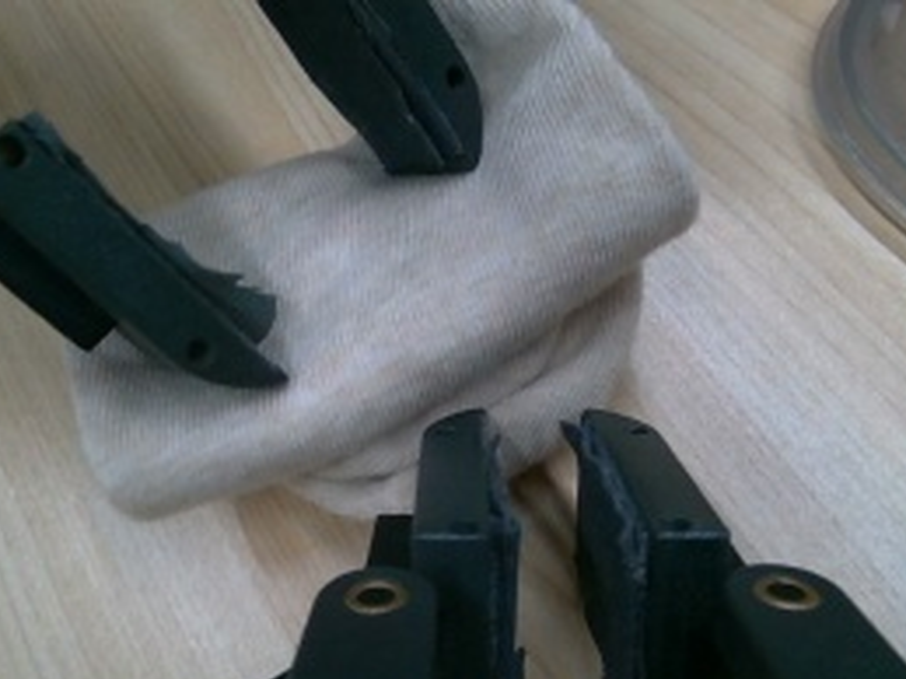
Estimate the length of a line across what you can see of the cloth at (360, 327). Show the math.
Real size: about 8.6 cm
Opposite edges: (122, 510), (650, 106)
Size in the image = sqrt((650 - 122)^2 + (510 - 106)^2) = 665 px
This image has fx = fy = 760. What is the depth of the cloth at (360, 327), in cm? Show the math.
Depth = focal length * real size / size in the image = 760 * 8.6 / 665 = 9.8 cm
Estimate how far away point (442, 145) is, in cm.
10.2
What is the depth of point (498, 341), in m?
0.093
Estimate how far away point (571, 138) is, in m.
0.095
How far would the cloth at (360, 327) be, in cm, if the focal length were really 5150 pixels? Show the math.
Depth = focal length * real size / size in the image = 5150 * 8.6 / 665 = 66.6 cm
